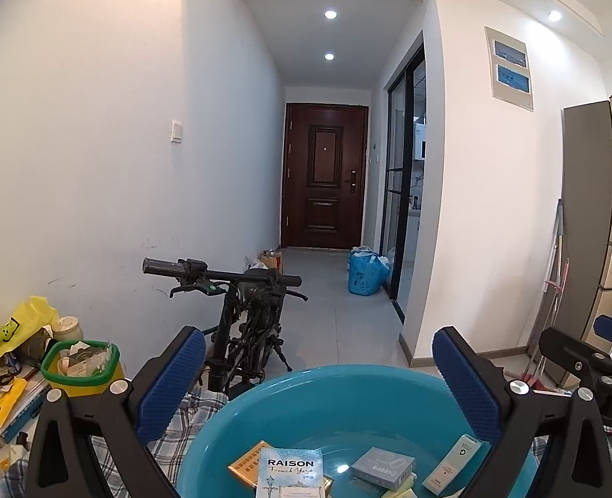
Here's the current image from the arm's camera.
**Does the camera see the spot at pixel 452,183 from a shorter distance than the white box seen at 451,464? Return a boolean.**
False

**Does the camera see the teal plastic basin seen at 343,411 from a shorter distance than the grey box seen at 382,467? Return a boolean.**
False

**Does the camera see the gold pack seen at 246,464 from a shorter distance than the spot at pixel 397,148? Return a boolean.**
True

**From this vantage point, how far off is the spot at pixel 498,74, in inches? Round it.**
40 in.

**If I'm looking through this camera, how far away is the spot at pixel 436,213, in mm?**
1314 mm.

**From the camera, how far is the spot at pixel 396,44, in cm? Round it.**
192 cm.

